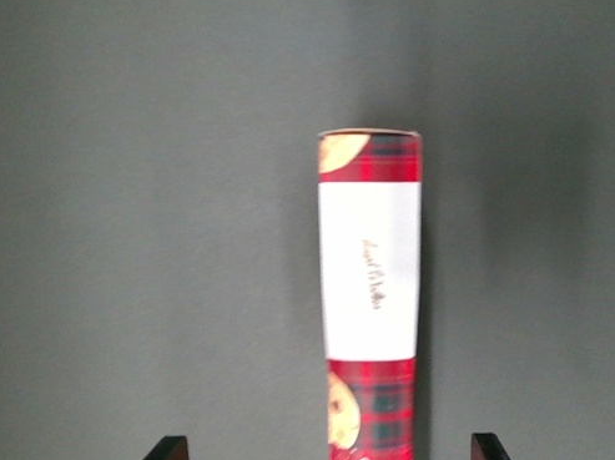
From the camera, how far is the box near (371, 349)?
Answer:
19.7 cm
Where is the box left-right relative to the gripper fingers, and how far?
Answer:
1.6 cm to the right
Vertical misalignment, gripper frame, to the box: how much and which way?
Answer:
1.8 cm up
